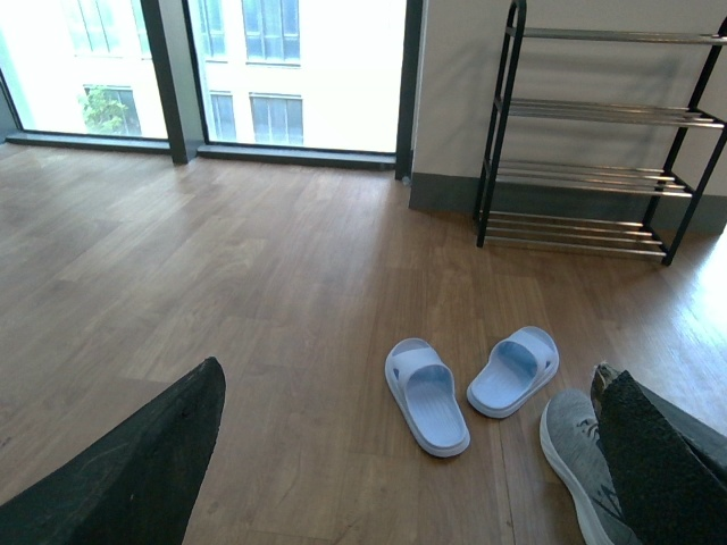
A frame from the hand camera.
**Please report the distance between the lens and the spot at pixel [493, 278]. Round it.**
around 107 cm

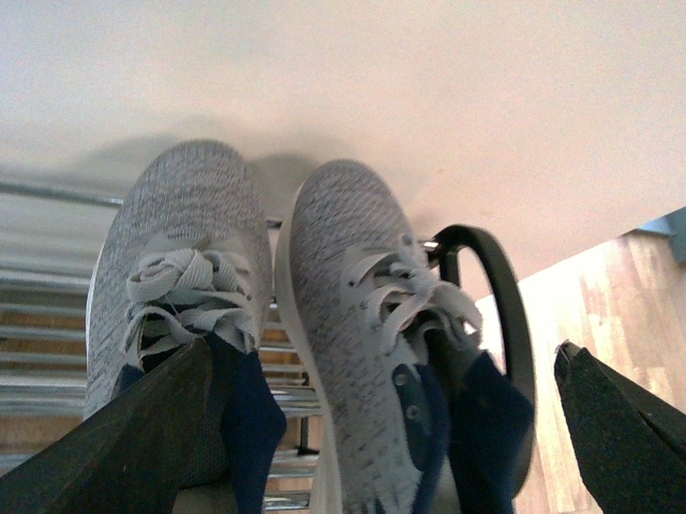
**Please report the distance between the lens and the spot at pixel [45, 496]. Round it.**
around 6 cm

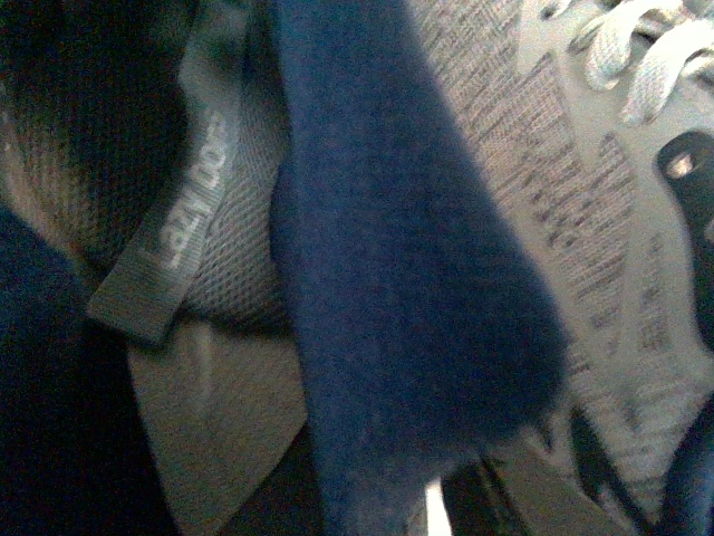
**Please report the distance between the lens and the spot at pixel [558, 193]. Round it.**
around 10 cm

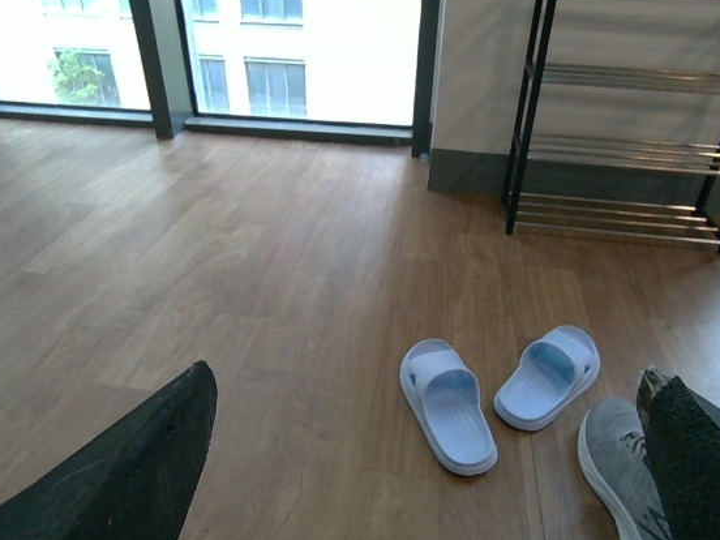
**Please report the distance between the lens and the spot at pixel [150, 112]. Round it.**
around 184 cm

